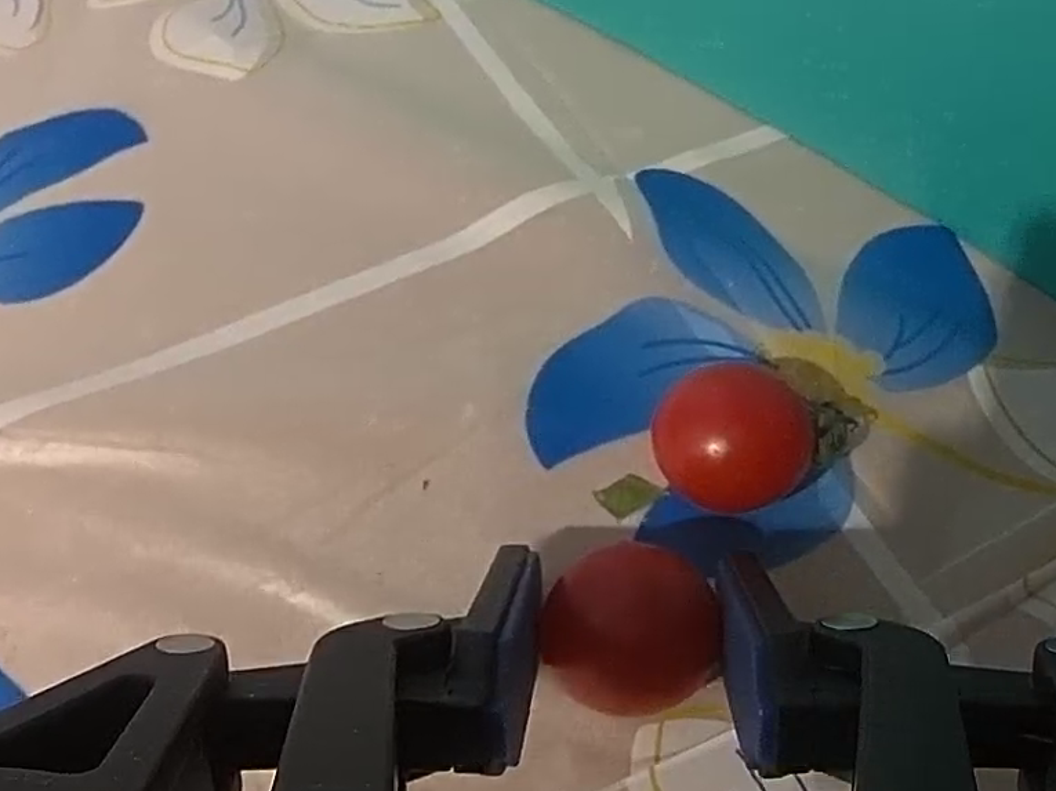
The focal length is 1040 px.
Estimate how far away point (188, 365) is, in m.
0.196
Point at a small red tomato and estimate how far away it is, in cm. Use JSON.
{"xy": [729, 430], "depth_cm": 17.2}
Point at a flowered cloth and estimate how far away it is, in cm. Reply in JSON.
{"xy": [77, 243], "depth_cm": 21.4}
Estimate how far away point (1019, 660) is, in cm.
16.6
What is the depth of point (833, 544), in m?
0.179
